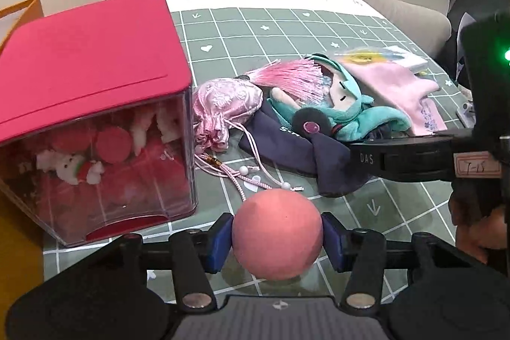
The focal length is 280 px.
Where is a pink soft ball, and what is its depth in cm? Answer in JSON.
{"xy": [277, 226], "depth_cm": 11.5}
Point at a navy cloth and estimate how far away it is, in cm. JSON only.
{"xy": [325, 158], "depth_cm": 21.0}
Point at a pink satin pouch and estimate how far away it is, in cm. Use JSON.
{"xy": [233, 99], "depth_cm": 22.1}
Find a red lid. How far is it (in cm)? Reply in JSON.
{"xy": [105, 55], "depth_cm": 10.6}
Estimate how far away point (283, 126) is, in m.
0.226
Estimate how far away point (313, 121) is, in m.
0.227
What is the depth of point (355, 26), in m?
0.445
